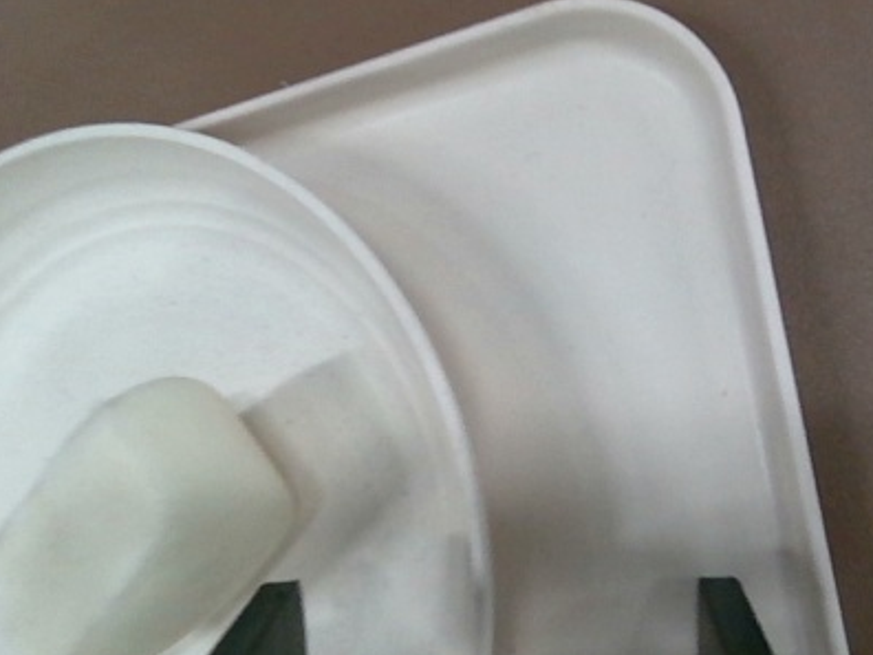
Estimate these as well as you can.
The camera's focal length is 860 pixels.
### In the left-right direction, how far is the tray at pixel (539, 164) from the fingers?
0.007 m right.

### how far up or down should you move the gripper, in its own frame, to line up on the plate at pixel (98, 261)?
0.064 m up.

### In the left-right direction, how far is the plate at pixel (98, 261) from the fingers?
0.099 m left.

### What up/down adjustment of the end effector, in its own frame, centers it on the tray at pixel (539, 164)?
0.086 m up.

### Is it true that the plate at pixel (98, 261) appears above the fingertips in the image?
Yes.

